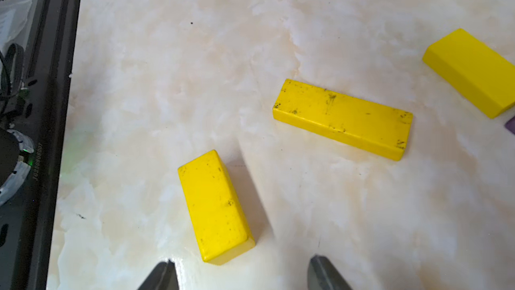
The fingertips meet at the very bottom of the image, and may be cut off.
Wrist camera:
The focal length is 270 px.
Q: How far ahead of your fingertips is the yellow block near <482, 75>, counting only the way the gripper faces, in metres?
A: 0.11 m
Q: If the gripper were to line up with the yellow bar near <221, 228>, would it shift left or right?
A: Left
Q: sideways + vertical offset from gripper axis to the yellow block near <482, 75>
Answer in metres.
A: Right by 0.16 m, up by 0.03 m
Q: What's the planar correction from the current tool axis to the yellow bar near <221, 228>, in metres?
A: Left by 0.01 m, down by 0.03 m
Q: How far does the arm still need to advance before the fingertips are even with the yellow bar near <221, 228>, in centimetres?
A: 5 cm
